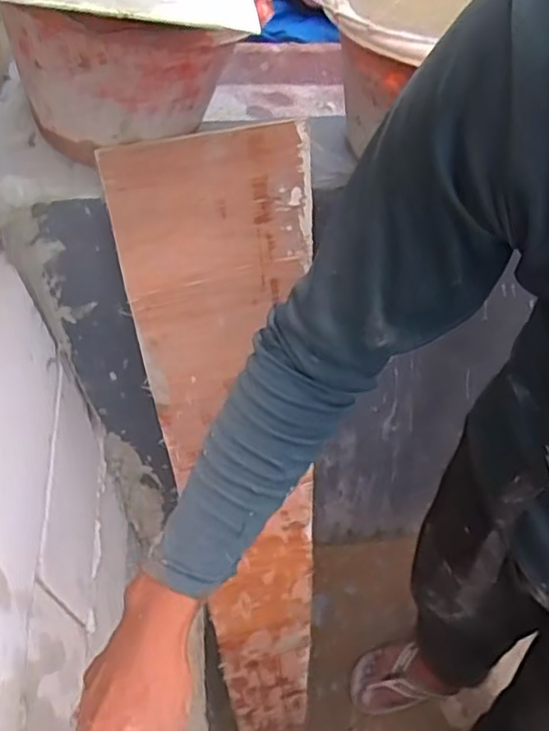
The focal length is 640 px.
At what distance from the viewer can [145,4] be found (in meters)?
0.375

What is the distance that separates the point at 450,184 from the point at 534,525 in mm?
375

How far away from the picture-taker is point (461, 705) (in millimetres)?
1268

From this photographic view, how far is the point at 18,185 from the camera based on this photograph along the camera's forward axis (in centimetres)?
57.2

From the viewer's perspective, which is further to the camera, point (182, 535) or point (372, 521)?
point (372, 521)

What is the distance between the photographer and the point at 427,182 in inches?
11.89

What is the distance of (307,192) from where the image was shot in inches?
23.98

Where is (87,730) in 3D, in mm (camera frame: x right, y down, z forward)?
(-128, 249, 442)

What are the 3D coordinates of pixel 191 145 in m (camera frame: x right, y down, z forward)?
(-0.074, -0.197, 0.565)

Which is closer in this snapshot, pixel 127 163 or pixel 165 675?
pixel 165 675

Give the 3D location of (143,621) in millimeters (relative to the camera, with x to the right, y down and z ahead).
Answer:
(-91, 177, 448)

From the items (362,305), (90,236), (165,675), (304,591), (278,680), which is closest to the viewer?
(362,305)

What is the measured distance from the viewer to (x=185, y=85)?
518mm

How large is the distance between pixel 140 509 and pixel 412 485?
19.94 inches

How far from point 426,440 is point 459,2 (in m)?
0.660

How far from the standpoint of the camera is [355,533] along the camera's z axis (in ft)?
4.543

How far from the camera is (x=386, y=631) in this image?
1386mm

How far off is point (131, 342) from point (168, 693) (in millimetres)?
428

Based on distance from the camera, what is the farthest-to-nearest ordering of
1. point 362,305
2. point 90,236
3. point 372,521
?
point 372,521 → point 90,236 → point 362,305

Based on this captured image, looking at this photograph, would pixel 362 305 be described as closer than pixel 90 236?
Yes

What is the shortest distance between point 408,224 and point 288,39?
0.591m

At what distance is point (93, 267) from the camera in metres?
0.661

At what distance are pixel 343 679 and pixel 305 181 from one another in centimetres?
108.4
